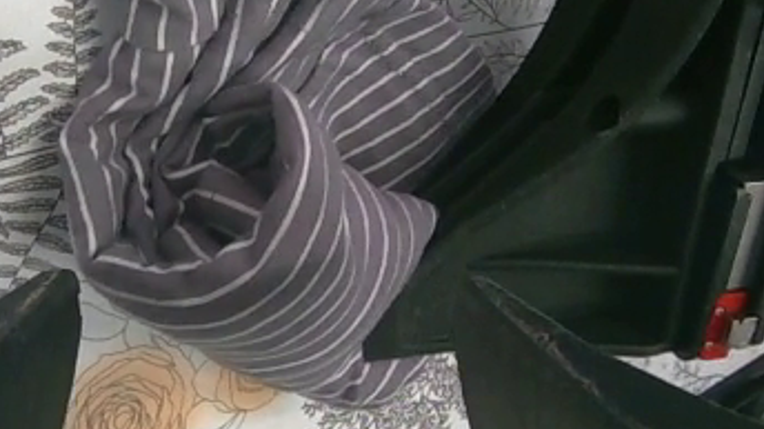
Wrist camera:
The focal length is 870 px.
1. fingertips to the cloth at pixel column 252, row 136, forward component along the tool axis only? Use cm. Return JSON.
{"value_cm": 4.6}
